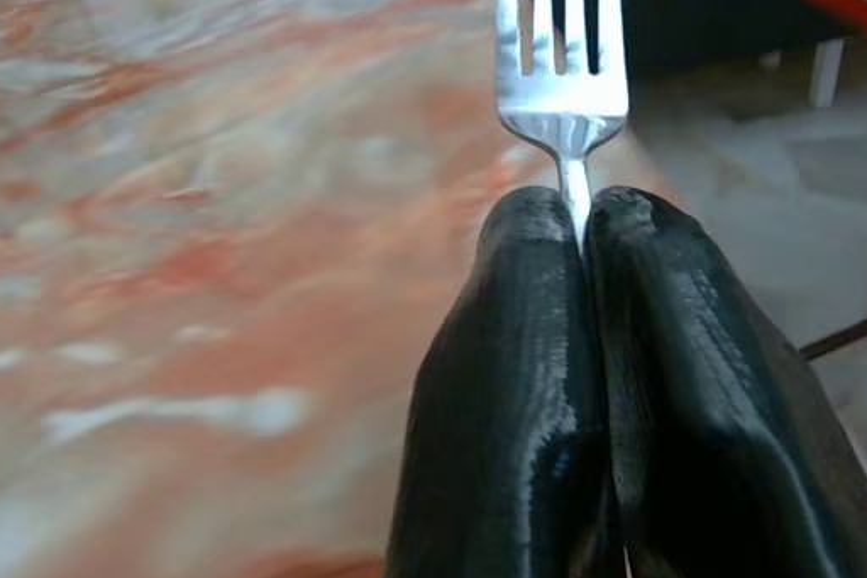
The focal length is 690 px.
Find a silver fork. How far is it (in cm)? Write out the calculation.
Location: (569, 111)
Opposite edges: (497, 72), (624, 72)
Apparent size = 624 - 497 = 127 px
Actual size ≈ 2.4 cm
Depth = focal length × actual size / apparent size = 690 × 2.4 / 127 = 13.0 cm
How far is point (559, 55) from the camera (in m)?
0.14
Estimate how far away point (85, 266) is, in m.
0.26
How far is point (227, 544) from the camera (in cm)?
15.4
